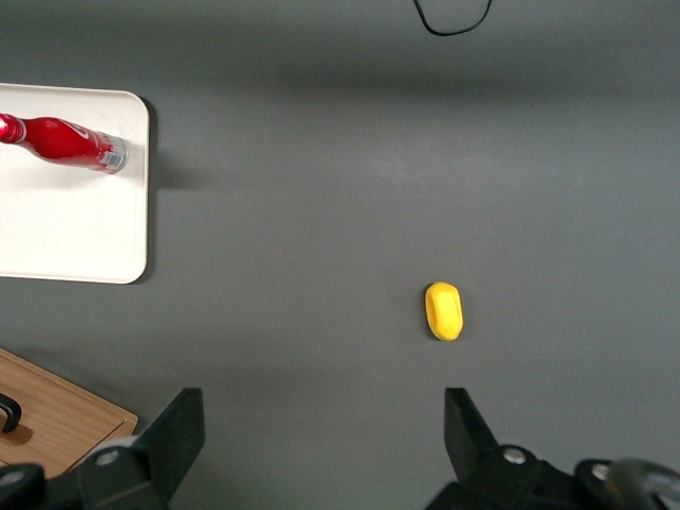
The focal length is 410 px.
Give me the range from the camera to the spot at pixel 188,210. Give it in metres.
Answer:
0.573 meters
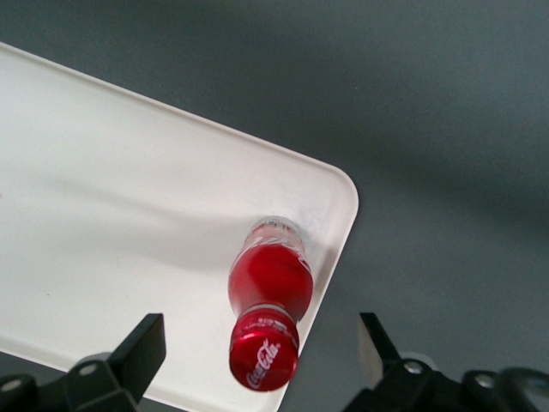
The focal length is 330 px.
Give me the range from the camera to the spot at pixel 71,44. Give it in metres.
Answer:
0.280 meters
